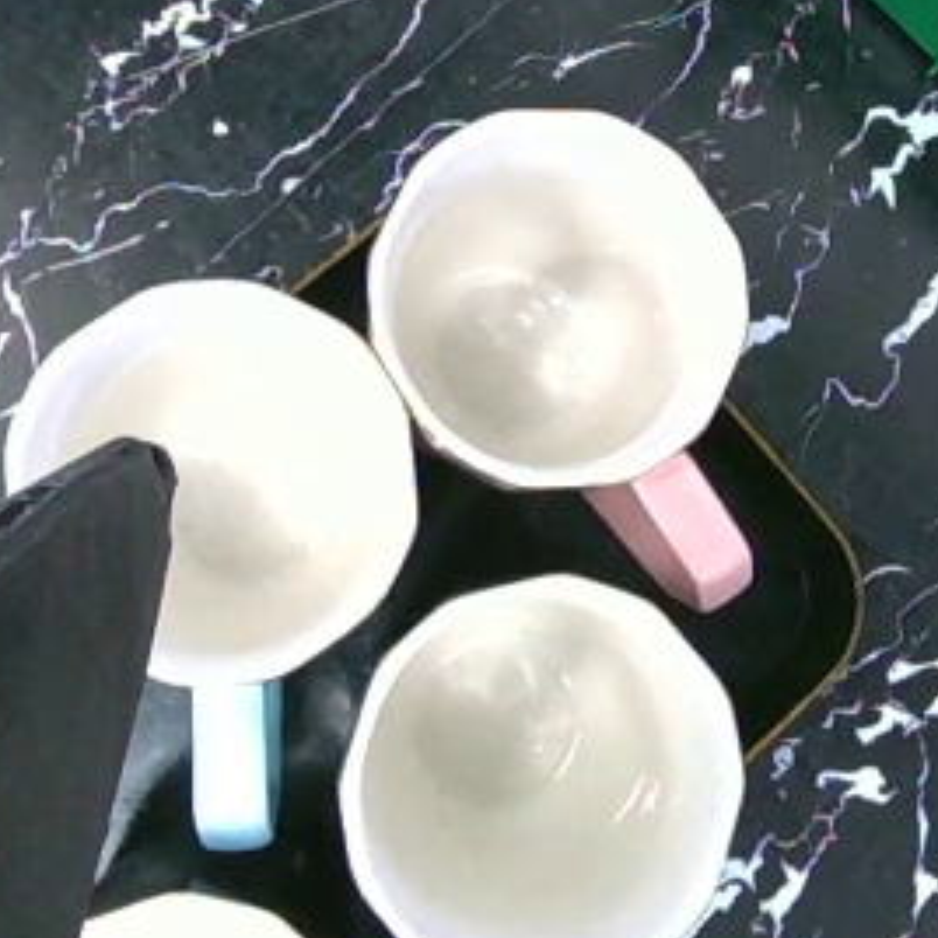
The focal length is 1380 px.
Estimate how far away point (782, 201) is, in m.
0.433
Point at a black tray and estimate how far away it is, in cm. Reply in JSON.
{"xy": [785, 638], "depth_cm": 40.2}
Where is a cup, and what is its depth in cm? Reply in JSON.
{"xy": [558, 281], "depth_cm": 33.5}
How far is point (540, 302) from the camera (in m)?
0.338
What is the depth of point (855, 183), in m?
0.438
